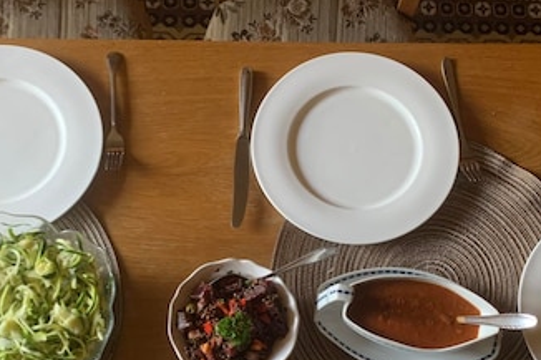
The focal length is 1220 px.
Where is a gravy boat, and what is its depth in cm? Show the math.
Location: (392, 274)
Edges: (317, 296), (498, 327)
Apparent span = sqrt((498 - 317)**2 + (327 - 296)**2) = 184 px
True span ~ 20.8 cm
Depth = focal length * true span / apparent span = 1220 * 20.8 / 184 = 137.9 cm
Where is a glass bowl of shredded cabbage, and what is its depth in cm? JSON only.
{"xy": [22, 306], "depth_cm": 130.5}
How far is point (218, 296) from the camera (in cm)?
138.8
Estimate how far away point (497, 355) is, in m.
1.425
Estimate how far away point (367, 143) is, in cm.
151.8
